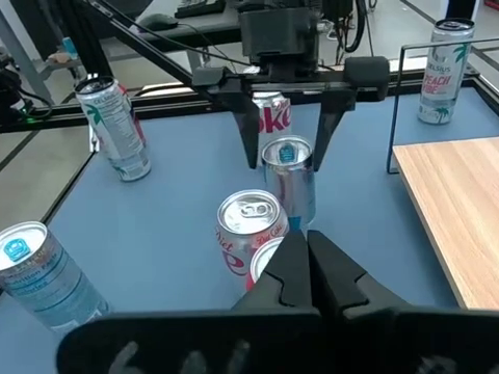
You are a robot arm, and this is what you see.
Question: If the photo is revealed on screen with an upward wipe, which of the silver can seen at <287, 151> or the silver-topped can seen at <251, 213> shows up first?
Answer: The silver-topped can.

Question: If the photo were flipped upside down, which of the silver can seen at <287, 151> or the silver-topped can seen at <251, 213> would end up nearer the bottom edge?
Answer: The silver can.

